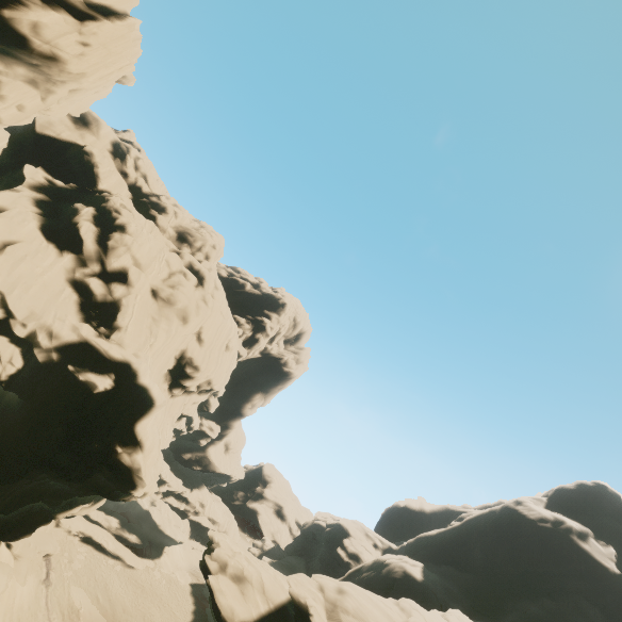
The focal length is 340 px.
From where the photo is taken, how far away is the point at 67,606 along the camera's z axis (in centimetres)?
3462

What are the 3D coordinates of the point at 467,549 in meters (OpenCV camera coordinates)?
(22.83, 34.81, 48.72)

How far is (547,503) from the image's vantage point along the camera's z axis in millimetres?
52361

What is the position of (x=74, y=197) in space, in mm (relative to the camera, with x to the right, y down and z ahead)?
(-23277, -11136, 34366)

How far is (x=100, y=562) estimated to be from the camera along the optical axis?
4195 centimetres

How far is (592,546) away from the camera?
4251cm

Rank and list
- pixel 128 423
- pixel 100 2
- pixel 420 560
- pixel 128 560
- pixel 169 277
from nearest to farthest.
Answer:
pixel 128 423
pixel 100 2
pixel 169 277
pixel 128 560
pixel 420 560

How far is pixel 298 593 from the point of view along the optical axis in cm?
2128

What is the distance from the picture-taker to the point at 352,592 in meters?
22.4

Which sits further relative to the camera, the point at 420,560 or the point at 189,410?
the point at 420,560

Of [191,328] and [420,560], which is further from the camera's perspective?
[420,560]

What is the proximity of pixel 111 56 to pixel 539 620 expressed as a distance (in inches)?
2665

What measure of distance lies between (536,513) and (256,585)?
4439 cm

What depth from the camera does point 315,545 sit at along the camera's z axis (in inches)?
2385

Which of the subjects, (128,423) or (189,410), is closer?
(128,423)

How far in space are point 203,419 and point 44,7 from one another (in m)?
56.4

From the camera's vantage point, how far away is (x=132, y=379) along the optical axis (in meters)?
23.3

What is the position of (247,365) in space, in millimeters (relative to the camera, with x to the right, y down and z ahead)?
(-11748, 10251, 63706)

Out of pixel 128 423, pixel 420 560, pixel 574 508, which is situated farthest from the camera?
pixel 574 508

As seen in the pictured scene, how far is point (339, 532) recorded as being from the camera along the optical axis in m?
53.3

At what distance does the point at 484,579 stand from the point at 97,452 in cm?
4977

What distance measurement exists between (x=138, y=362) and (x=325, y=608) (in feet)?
65.0

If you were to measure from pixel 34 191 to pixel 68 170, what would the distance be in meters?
8.02
